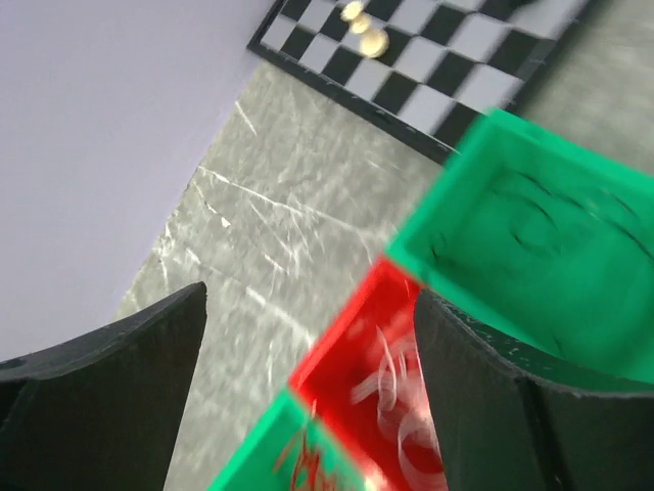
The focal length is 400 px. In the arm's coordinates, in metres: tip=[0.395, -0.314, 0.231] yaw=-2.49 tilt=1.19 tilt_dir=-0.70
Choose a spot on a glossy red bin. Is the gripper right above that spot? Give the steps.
Glossy red bin: pixel (348, 353)
Going straight down, the gripper lands at: (441, 328)
Gap right in the picture ≈ -0.062 m
Gap up in the picture ≈ -0.020 m
Picture right, in the arm's axes = (cos(yaw), sin(yaw)) = (cos(-2.49), sin(-2.49)) = (-0.795, -0.606)
Picture up, in the arm's axes = (-sin(yaw), cos(yaw)) = (0.606, -0.795)
Move = gap right · picture right + gap up · picture up = -0.062 · (-0.795, -0.606) + (-0.020) · (0.606, -0.795) = (0.037, 0.053) m
Goal = tip + move = (0.395, -0.314) + (0.037, 0.053) = (0.432, -0.261) m
Distance to move = √(0.037² + 0.053²) = 0.065 m
Lined up (within 0.02 m)? 0.065 ≥ 0.02, so no
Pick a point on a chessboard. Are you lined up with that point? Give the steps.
Chessboard: pixel (462, 58)
Going straight down, the gripper lands at: (441, 328)
Gap right in the picture ≈ 0.037 m
Gap up in the picture ≈ 0.222 m
Picture right, in the arm's axes = (cos(yaw), sin(yaw)) = (cos(-2.49), sin(-2.49)) = (-0.795, -0.606)
Picture up, in the arm's axes = (-sin(yaw), cos(yaw)) = (0.606, -0.795)
Move = gap right · picture right + gap up · picture up = 0.037 · (-0.795, -0.606) + 0.222 · (0.606, -0.795) = (0.105, -0.199) m
Goal = tip + move = (0.395, -0.314) + (0.105, -0.199) = (0.500, -0.513) m
Distance to move = √(0.105² + (-0.199)²) = 0.225 m
Lined up (within 0.02 m)? 0.225 ≥ 0.02, so no
